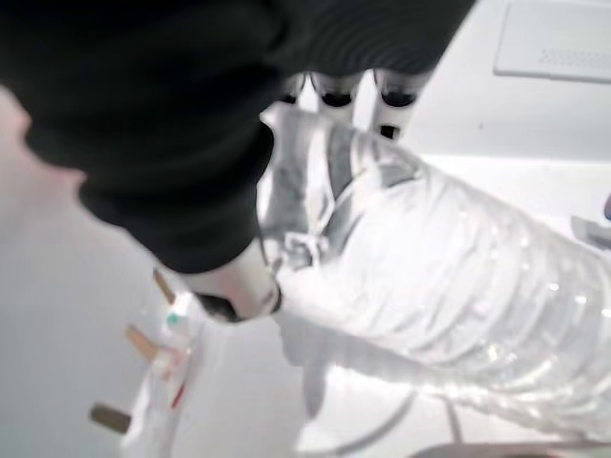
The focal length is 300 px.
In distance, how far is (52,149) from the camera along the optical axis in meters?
0.056

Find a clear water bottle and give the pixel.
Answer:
[420,259]

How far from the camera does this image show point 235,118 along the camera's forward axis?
5.7cm

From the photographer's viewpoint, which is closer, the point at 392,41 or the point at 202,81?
the point at 202,81

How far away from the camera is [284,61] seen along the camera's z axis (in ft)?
0.206

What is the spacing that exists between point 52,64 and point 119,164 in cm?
1.7

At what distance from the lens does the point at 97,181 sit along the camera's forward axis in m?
0.062

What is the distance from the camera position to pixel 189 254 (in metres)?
0.075

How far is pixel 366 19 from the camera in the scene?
0.233ft

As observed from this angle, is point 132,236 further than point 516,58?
No

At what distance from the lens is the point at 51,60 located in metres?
0.044

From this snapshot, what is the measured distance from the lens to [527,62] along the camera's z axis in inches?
10.33

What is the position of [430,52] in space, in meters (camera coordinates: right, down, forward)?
(0.035, -0.049, 0.077)

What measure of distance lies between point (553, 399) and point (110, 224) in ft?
0.537

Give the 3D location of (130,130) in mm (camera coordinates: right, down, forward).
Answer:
(-28, -20, 53)

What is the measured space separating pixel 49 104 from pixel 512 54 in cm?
34.4

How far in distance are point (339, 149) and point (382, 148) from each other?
0.014 metres

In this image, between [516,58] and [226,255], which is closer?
[226,255]
